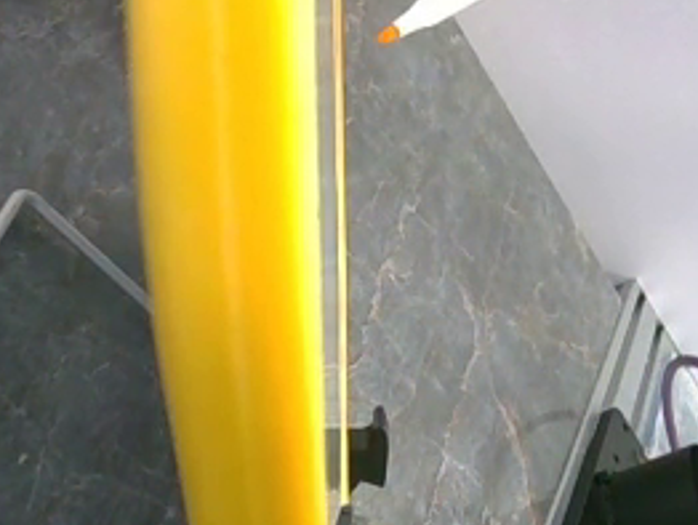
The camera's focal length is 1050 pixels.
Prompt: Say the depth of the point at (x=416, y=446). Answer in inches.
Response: 18.5 inches

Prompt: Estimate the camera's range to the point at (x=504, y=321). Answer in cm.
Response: 61.4 centimetres

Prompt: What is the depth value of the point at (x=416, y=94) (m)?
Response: 0.660 metres

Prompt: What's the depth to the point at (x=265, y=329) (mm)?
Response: 52 millimetres

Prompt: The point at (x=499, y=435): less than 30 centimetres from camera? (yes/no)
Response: no

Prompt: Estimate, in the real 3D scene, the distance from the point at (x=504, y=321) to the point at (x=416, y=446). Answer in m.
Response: 0.163 metres

